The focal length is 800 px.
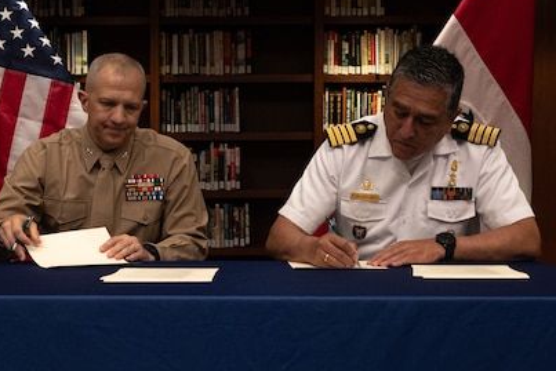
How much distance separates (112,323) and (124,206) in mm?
1258

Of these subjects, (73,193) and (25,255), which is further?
(73,193)

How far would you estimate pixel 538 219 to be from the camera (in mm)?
4952

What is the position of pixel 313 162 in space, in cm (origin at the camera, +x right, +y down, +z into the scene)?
(11, -7, 243)

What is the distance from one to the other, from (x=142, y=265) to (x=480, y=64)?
187 centimetres

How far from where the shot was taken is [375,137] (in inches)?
96.8

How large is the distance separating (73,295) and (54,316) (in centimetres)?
5

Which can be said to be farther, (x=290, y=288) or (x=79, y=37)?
(x=79, y=37)

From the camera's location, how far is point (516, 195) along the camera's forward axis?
91.1 inches

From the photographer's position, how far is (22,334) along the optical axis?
134 centimetres

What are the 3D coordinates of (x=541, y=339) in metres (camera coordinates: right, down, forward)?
(0.44, 0.26, 1.35)

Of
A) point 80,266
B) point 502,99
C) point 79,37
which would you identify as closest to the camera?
point 80,266

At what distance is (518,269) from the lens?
1.76m

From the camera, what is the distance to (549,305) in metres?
1.36

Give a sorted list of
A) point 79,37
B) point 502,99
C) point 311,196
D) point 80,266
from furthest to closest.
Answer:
point 79,37 > point 502,99 > point 311,196 > point 80,266

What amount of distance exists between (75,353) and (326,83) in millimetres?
3785

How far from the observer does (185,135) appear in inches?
193

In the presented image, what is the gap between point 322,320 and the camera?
1347mm

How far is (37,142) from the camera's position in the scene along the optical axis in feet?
8.47

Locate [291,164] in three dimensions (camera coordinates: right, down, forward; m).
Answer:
(0.09, -0.13, 5.11)

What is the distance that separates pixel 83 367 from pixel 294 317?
368 millimetres

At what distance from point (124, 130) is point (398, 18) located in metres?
2.78

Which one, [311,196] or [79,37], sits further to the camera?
[79,37]
